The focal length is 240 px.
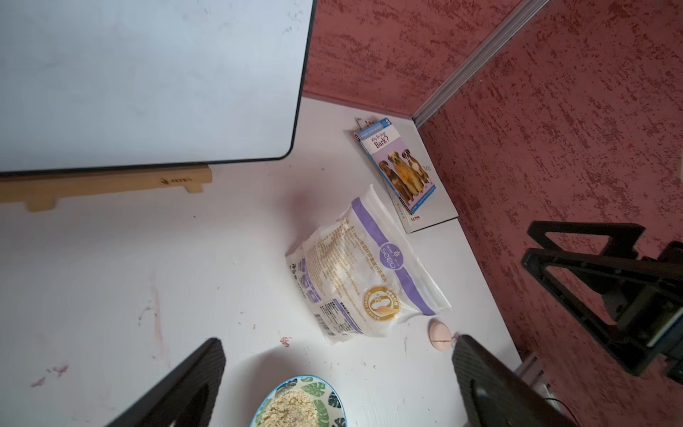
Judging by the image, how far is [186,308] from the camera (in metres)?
0.304

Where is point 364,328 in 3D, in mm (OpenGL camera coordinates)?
(32, -136, -299)

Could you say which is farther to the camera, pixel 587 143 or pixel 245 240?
pixel 587 143

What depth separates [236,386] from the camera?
298 millimetres

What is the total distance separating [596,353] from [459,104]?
0.675 meters

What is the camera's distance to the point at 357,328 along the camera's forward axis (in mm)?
305

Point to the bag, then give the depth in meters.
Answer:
(362,281), 0.287 meters

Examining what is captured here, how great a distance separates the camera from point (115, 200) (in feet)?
1.021

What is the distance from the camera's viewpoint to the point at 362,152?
60.2cm

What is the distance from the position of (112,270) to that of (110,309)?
4.2 cm

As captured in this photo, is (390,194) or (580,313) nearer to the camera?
(580,313)

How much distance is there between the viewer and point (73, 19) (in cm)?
20.2

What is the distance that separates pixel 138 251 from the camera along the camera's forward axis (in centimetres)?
30.3

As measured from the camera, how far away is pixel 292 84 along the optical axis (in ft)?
1.127

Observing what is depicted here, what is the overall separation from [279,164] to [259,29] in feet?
0.710

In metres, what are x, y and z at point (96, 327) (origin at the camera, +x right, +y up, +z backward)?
(-0.262, -0.117, -0.258)

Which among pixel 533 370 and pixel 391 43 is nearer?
pixel 391 43

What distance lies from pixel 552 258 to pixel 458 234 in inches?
21.12

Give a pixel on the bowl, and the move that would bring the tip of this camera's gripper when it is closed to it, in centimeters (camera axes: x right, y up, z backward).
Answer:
(299,402), offset (-4.9, -17.6, -20.8)
